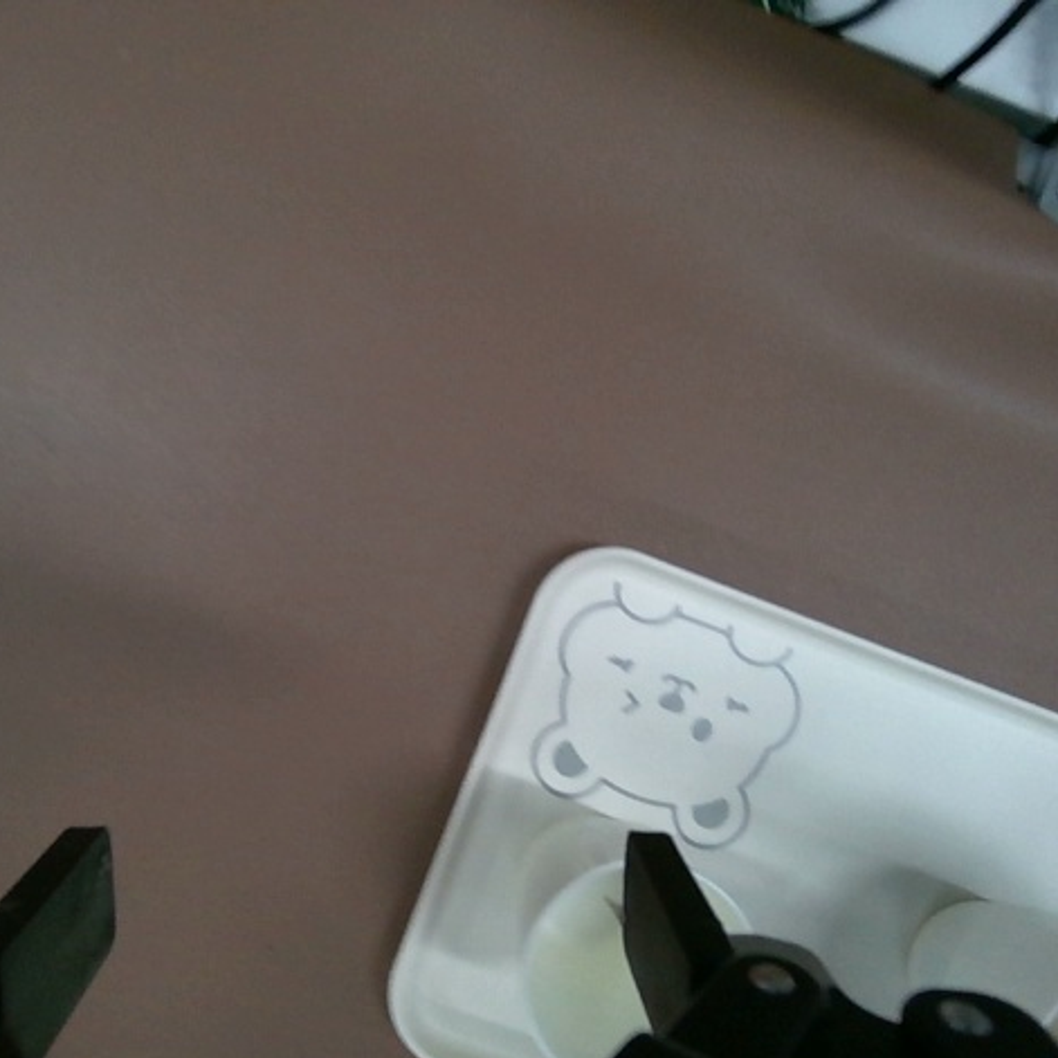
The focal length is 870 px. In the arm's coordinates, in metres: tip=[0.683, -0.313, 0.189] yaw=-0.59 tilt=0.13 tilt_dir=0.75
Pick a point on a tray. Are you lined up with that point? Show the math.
Tray: at (955, 740)
Where the gripper would land: (385, 718)
Offset right in the image ≈ 0.238 m
Offset up in the image ≈ -0.015 m
Image right, in the arm's axes = (cos(yaw), sin(yaw)) = (cos(-0.59), sin(-0.59)) = (0.831, -0.556)
Image up, in the arm's axes = (-sin(yaw), cos(yaw)) = (0.556, 0.831)
Move = offset right · image right + offset up · image up = 0.238 · (0.831, -0.556) + (-0.015) · (0.556, 0.831) = (0.189, -0.145) m
Target = tip + move = (0.683, -0.313) + (0.189, -0.145) = (0.872, -0.458) m
Distance to move = √(0.189² + (-0.145)²) = 0.238 m
Lined up (within 0.02 m)? 0.238 ≥ 0.02, so no
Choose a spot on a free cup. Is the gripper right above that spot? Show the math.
Free cup: at (585, 969)
Where the gripper would land: (385, 718)
Offset right in the image ≈ 0.063 m
Offset up in the image ≈ -0.066 m
Image right, in the arm's axes = (cos(yaw), sin(yaw)) = (cos(-0.59), sin(-0.59)) = (0.831, -0.556)
Image up, in the arm's axes = (-sin(yaw), cos(yaw)) = (0.556, 0.831)
Move = offset right · image right + offset up · image up = 0.063 · (0.831, -0.556) + (-0.066) · (0.556, 0.831) = (0.016, -0.090) m
Target = tip + move = (0.683, -0.313) + (0.016, -0.090) = (0.699, -0.403) m
Distance to move = √(0.016² + (-0.090)²) = 0.091 m
Lined up (within 0.02 m)? 0.091 ≥ 0.02, so no
